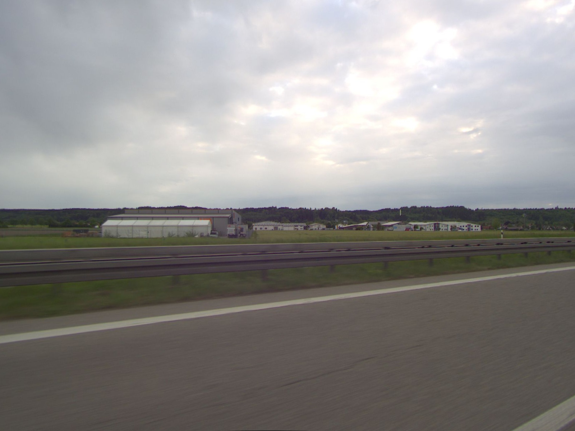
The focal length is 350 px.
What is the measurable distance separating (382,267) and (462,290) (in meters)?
2.45

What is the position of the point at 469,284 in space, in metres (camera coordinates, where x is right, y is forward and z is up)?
(4.32, 8.63, -1.59)

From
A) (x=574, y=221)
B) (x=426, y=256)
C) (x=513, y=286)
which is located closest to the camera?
(x=513, y=286)

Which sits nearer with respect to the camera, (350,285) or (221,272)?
(221,272)

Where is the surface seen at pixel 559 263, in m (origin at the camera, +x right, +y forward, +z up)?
(10.24, 13.83, -1.74)

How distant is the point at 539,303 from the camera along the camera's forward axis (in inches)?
270

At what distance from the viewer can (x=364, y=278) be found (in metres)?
8.64

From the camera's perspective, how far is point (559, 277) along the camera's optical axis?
1018 centimetres

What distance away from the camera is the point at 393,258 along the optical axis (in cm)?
981

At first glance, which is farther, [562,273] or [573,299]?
[562,273]

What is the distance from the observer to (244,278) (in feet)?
27.4

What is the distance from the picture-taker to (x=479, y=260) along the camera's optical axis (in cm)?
1286

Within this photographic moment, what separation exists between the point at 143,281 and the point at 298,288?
316 cm

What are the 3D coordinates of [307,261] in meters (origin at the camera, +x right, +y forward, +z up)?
(0.46, 8.24, -1.03)

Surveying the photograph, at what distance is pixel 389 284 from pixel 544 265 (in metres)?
8.17

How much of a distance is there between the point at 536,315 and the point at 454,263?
5790mm

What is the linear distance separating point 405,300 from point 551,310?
7.69 ft

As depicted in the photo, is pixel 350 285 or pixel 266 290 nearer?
pixel 266 290

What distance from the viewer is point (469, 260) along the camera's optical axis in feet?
41.5

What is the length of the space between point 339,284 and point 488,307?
2908mm

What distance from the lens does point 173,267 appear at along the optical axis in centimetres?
653

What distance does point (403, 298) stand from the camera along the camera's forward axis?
6921 millimetres

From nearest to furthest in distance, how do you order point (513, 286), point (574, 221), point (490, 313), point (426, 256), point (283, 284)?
1. point (490, 313)
2. point (283, 284)
3. point (513, 286)
4. point (426, 256)
5. point (574, 221)
